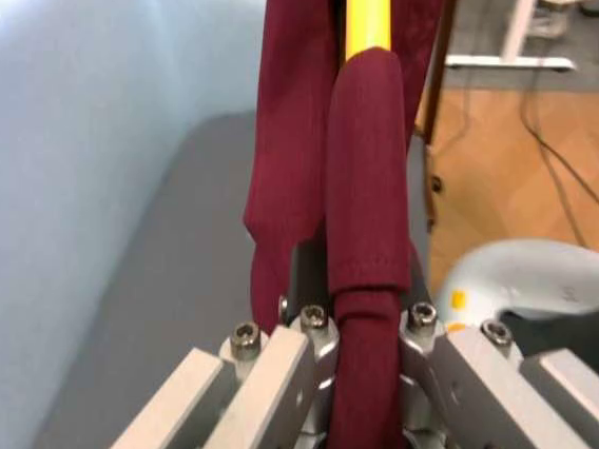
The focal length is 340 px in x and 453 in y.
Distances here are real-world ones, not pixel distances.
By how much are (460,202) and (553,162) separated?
0.464 m

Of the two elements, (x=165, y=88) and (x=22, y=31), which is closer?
(x=22, y=31)

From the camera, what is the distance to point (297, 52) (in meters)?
0.157

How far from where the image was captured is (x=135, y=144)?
28.85 inches

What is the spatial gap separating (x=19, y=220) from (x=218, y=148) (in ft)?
1.337

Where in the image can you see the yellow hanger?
(368, 15)

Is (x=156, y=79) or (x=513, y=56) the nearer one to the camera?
(x=156, y=79)

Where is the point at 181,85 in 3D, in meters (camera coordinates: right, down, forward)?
(-0.291, -0.256, 0.855)

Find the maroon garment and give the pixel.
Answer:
[366, 195]

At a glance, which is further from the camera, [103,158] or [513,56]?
[513,56]

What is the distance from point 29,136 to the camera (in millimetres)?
525

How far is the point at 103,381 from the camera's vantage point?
0.566 metres

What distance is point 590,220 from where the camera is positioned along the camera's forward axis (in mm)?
1178

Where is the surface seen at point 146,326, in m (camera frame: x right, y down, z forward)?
(-0.272, 0.136, 0.606)

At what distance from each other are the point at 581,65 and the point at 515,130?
0.582 metres

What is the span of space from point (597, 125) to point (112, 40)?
1.843m

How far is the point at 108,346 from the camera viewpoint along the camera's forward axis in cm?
60.1

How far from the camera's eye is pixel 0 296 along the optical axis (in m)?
0.492

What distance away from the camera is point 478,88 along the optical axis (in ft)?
5.269
